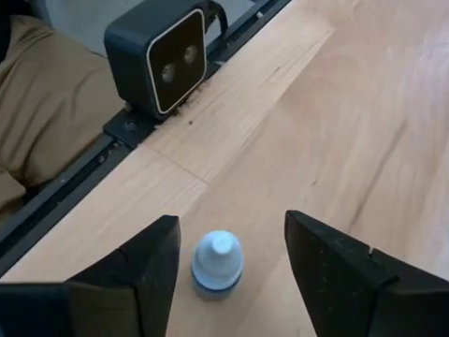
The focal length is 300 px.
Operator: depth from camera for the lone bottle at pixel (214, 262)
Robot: That's 11.6 centimetres.
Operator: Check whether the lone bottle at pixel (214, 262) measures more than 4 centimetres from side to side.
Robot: no
